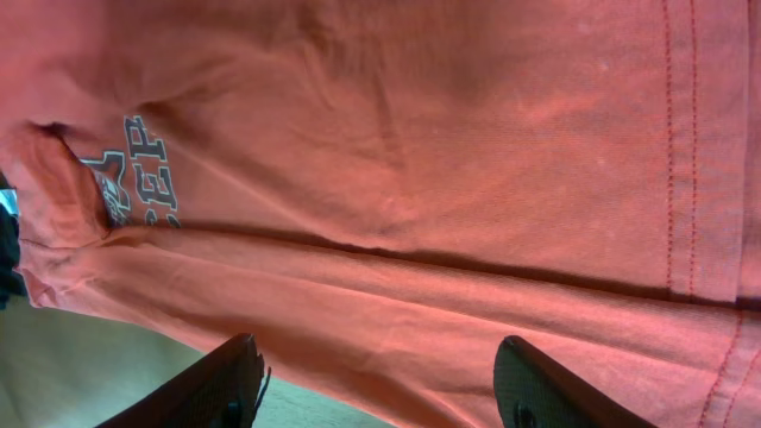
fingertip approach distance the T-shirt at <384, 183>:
0.11 meters
